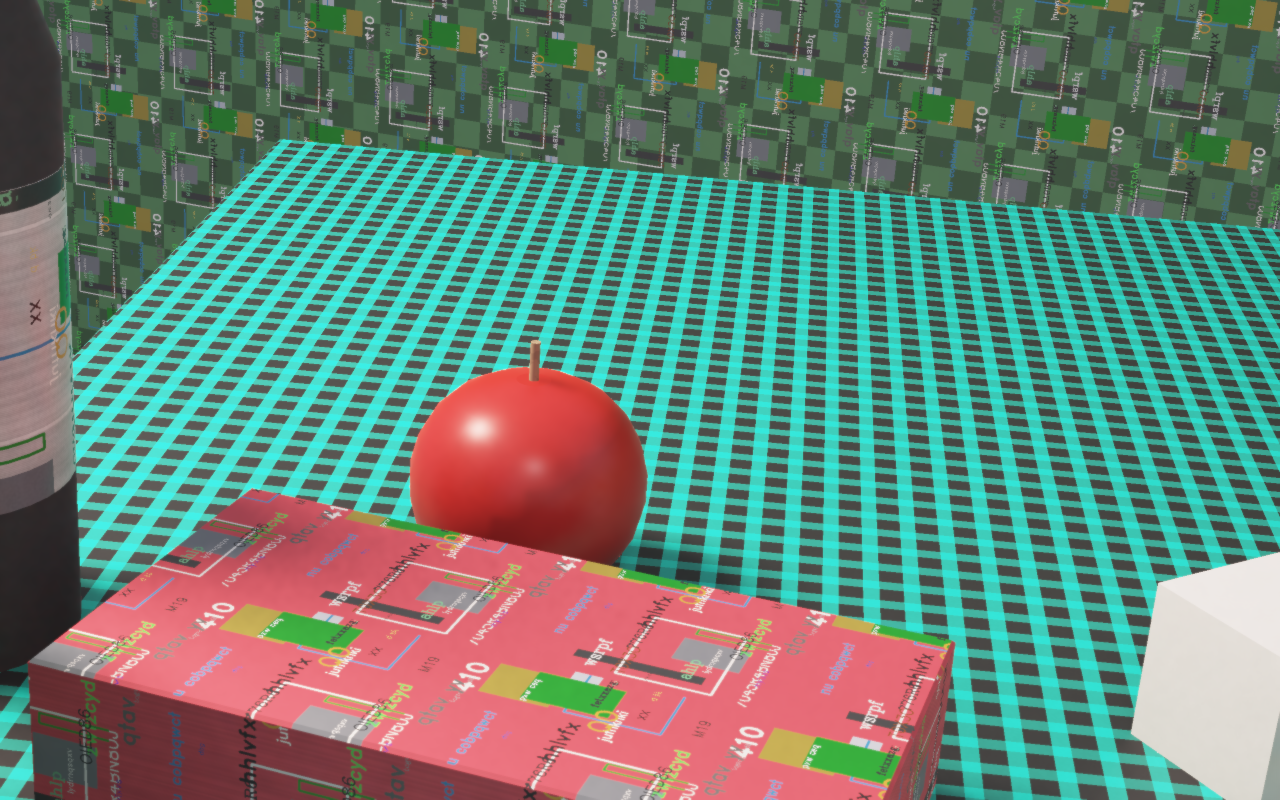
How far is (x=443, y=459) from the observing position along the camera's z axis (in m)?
0.52

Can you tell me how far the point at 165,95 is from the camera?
2.90 meters

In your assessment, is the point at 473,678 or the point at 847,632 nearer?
the point at 473,678

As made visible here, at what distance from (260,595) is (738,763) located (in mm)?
115

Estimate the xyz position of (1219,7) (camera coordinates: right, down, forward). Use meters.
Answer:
(0.662, -0.448, 2.399)

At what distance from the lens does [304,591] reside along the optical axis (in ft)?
1.49

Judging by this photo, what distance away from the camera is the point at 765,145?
263.8cm

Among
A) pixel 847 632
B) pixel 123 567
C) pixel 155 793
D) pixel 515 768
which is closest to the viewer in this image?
pixel 515 768

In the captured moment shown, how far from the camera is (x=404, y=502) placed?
0.58m

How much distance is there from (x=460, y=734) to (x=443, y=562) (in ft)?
0.24

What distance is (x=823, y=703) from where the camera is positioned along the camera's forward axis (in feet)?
1.39

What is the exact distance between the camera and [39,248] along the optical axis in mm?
460

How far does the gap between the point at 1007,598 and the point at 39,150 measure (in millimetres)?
271

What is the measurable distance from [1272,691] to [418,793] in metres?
0.19

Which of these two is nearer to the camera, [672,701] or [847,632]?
[672,701]

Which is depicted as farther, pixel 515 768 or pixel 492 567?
pixel 492 567

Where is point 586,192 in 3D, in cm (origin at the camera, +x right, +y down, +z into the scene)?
(-2.2, -8.6, 87.0)

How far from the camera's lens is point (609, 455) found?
20.34 inches

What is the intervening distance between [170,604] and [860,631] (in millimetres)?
148

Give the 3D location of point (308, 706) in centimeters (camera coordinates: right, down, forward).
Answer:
(-6.5, 6.0, 41.0)

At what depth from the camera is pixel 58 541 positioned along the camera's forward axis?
490 mm

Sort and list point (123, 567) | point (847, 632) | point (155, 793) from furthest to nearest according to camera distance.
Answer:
1. point (123, 567)
2. point (847, 632)
3. point (155, 793)

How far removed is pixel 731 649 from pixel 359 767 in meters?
0.09
